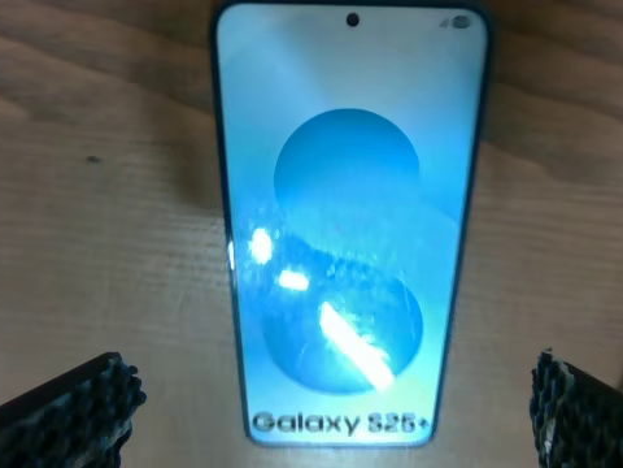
lateral offset of the phone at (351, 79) from the gripper fingers? -> right 4 millimetres
How far is the phone in front of your fingers, counting only the gripper's forward direction? -> about 55 millimetres
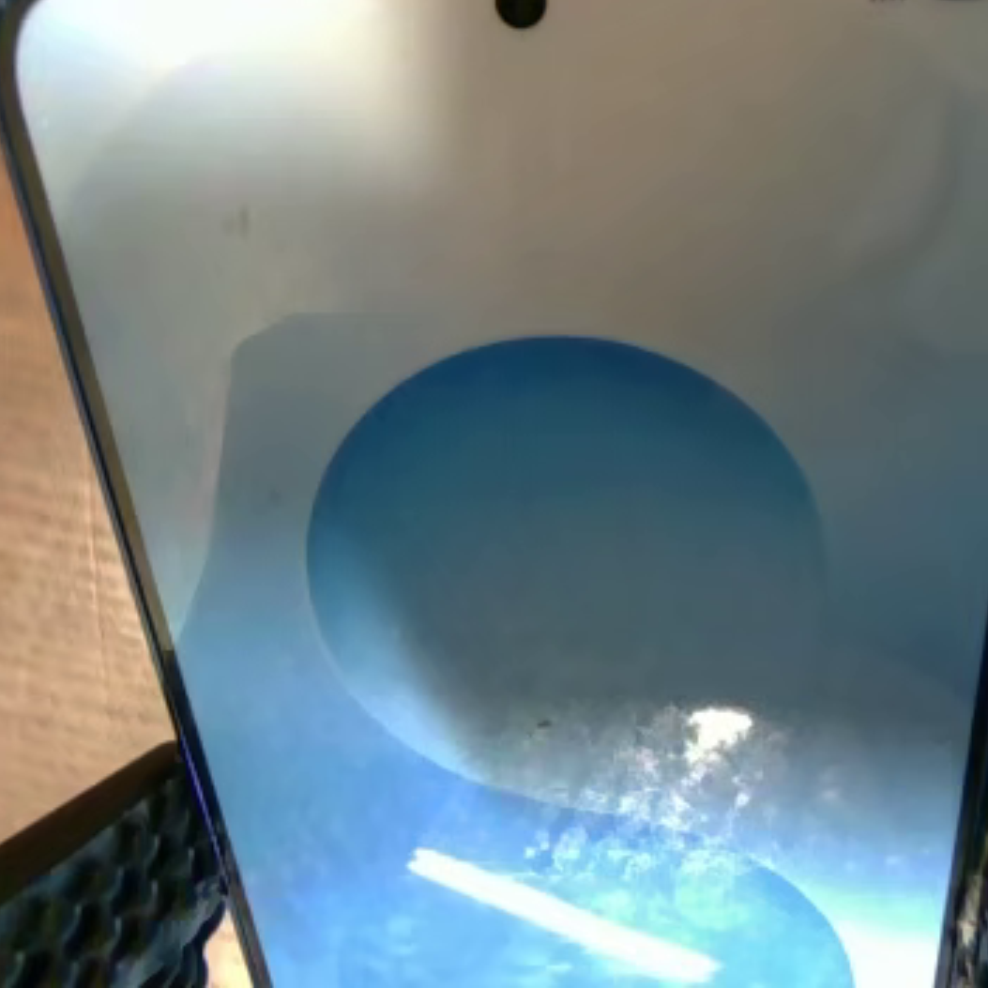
lateral offset of the phone from the gripper fingers? -> left 2 millimetres
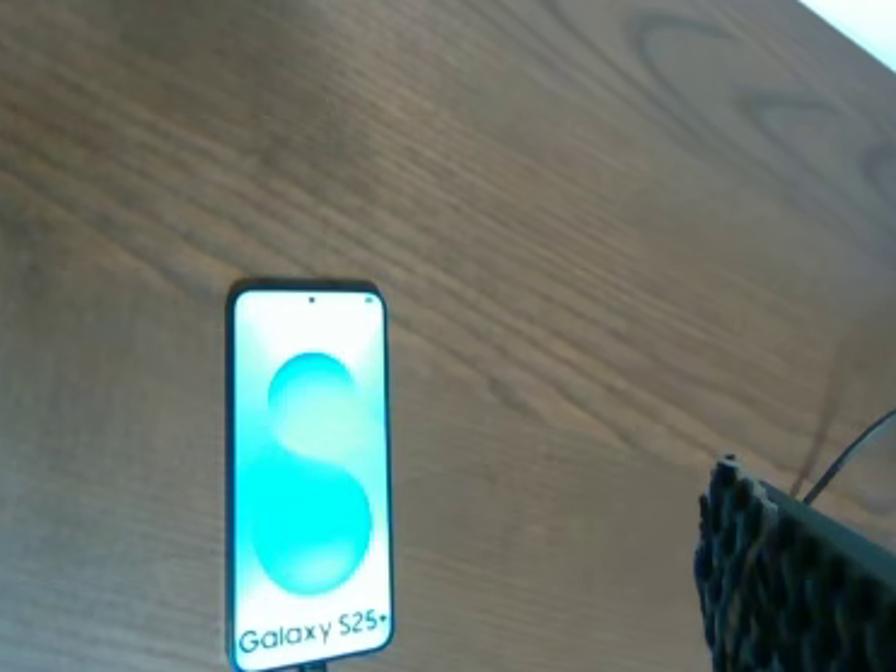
lateral offset of the phone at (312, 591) from the gripper fingers? -> left 8 millimetres
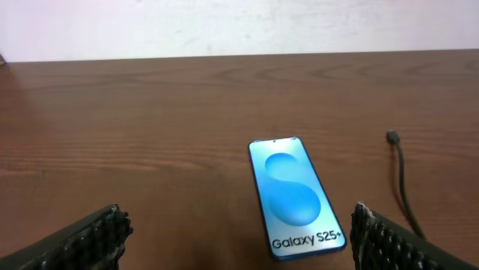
lateral offset of the phone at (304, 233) from the gripper fingers? -> right 62 millimetres
